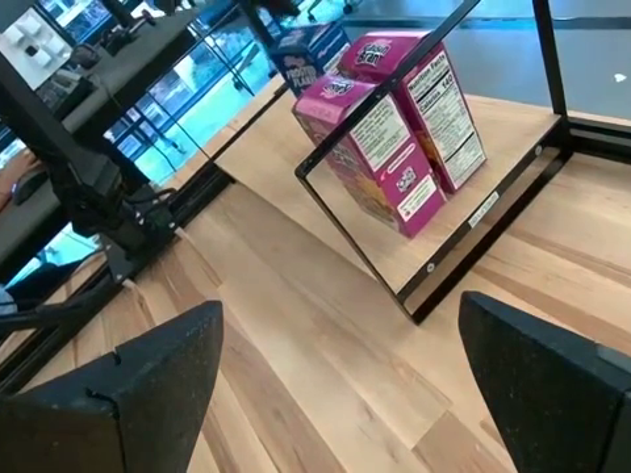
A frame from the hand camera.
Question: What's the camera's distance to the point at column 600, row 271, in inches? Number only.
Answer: 11.9

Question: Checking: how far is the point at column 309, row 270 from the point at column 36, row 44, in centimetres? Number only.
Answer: 292.4

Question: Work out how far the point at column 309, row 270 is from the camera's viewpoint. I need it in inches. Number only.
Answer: 17.8

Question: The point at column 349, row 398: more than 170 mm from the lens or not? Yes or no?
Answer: yes

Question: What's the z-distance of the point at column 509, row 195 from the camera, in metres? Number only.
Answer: 0.366

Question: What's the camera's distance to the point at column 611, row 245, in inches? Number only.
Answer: 12.1

